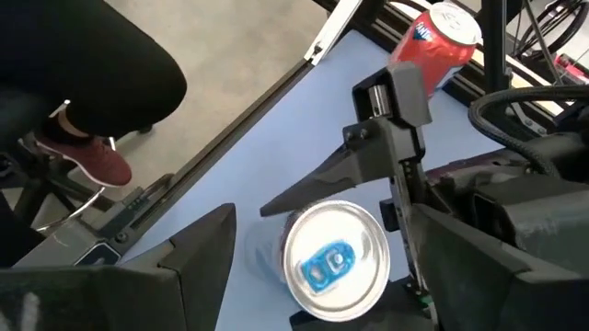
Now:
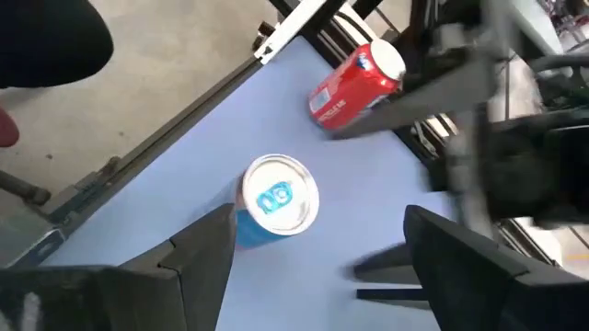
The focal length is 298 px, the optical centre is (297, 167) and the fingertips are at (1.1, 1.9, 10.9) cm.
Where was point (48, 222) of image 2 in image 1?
[95, 236]
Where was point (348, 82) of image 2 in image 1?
[407, 60]
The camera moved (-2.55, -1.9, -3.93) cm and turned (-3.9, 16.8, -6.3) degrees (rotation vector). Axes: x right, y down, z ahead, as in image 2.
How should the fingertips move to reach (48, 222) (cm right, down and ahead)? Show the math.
In image 1: (95, 236)
Lens distortion: small
Without the rotation = (95, 236) rotated by (3.9, -16.8, 6.3) degrees = (-74, 198)
Disparity in x = -74 − 48 = -122 px
Pixels from centre = -74 − 297 = -371 px
Depth = (focal length × move right − pixels from centre × move ahead) ÷ disparity = (298 × (-2.55) − (-371) × (-3.93)) ÷ (-122) = (-759.9 − 1458.03) ÷ (-122) = -2217.93 ÷ (-122) = 18.2 cm
Right of the camera ≈ -15.4 cm
Down from the camera ≈ 3.4 cm
From the fingertips = (right, down, depth) − fingertips = (-15.4, 3.4, 18.2) − (1.1, 1.9, 10.9) = (-16.5, 1.5, 7.3) cm
Between the fingers? no
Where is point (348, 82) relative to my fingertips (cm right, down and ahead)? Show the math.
In image 1: (407, 60)
Lens distortion: small
Without the rotation = (407, 60) rotated by (3.9, -16.8, 6.3) degrees = (328, 52)
Disparity in y = 52 − 82 = -30 px
Pixels from centre = 52 − 167 = -115 px
Depth = (focal length × move down − pixels from centre × move ahead) ÷ disparity = (298 × (-1.9) − (-115) × (-3.93)) ÷ (-30) = (-566.2 − 451.95) ÷ (-30) = -1018.15 ÷ (-30) = 33.9 cm
Right of the camera = (x − centre x) × depth ÷ focal length = (348 − 297) × 33.9 ÷ 298 = 5.8 cm
Down from the camera = (y − centre y) × depth ÷ focal length = (82 − 167) × 33.9 ÷ 298 = -9.7 cm
From the fingertips = (right, down, depth) − fingertips = (5.8, -9.7, 33.9) − (1.1, 1.9, 10.9) = (4.7, -11.6, 23.0) cm
Between the fingers? no
